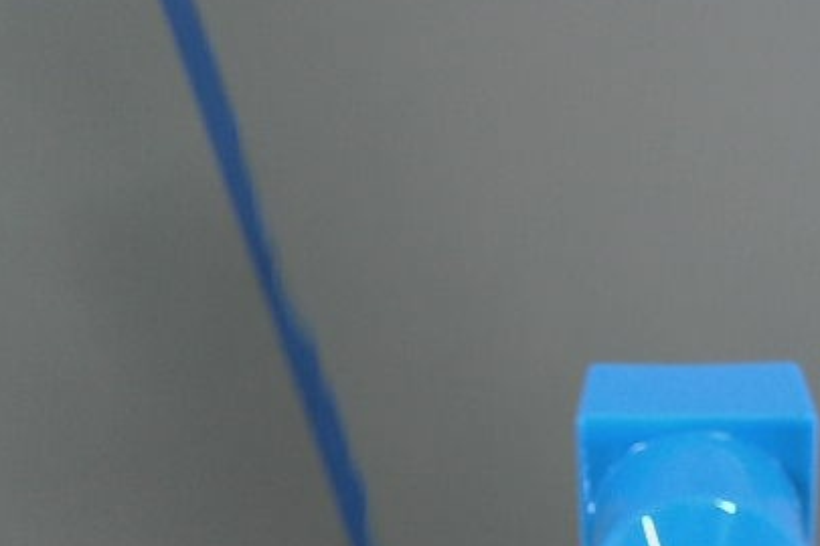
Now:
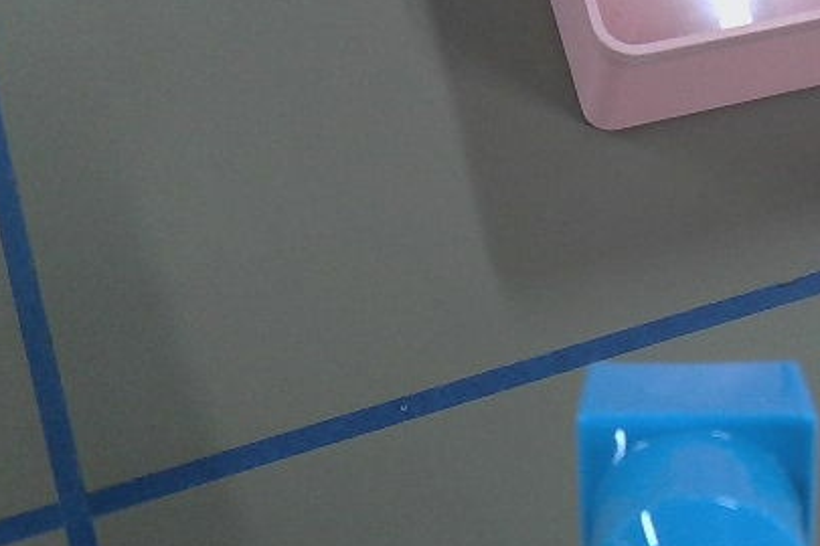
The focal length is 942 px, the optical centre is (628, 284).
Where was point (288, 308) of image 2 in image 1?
out of view
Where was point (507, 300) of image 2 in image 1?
out of view
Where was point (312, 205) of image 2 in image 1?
out of view
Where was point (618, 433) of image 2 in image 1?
moved
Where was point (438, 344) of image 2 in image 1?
out of view
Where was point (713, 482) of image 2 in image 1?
moved
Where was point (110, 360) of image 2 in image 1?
out of view
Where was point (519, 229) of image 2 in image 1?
out of view
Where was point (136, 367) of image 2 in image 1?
out of view
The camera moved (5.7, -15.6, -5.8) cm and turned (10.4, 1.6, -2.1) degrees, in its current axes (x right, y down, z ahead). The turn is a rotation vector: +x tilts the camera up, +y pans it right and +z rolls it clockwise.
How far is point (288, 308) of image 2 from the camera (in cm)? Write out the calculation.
Match in image 1: out of view, so can't triangulate
Estimated depth ~ 38.9 cm
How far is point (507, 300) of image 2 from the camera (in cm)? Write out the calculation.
Match in image 1: out of view, so can't triangulate
Estimated depth ~ 40.2 cm
